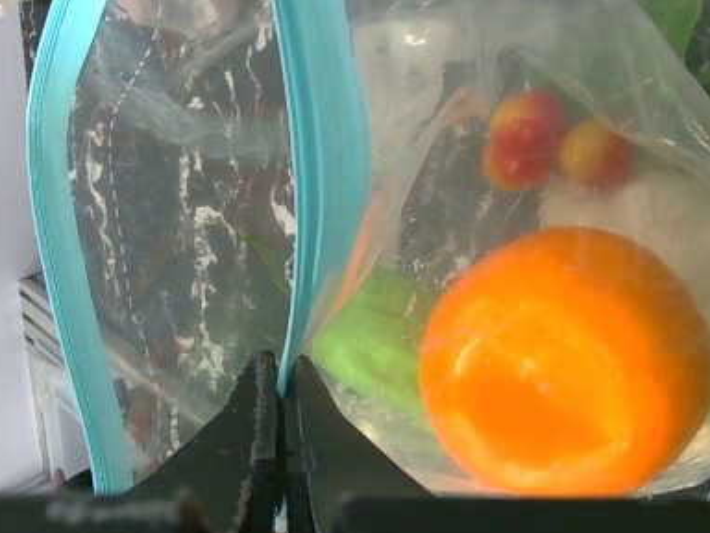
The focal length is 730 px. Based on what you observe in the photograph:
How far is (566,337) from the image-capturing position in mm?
204

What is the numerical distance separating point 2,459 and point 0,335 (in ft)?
0.561

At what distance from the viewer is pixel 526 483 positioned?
0.215 metres

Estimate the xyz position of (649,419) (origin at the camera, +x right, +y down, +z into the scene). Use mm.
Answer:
(79, 41, 202)

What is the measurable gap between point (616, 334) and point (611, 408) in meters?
0.020

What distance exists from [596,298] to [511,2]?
143mm

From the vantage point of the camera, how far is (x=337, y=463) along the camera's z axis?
0.288ft

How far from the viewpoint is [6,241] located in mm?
712

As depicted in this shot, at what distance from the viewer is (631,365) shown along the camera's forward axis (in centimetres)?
20.1

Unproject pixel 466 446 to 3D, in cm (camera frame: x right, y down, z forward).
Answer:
(3.3, 5.5, 22.2)

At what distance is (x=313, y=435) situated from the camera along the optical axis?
0.097 m

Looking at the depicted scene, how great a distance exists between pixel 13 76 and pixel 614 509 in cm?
71.9

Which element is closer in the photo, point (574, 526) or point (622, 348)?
point (574, 526)

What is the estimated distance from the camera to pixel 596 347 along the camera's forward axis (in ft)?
0.663

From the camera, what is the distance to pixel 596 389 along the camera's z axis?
20.3cm

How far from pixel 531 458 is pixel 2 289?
0.667 meters

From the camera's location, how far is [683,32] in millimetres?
284

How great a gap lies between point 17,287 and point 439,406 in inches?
25.47

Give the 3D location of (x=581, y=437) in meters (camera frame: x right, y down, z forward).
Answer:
(0.063, 0.048, 0.206)

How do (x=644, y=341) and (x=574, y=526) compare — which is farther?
(x=644, y=341)
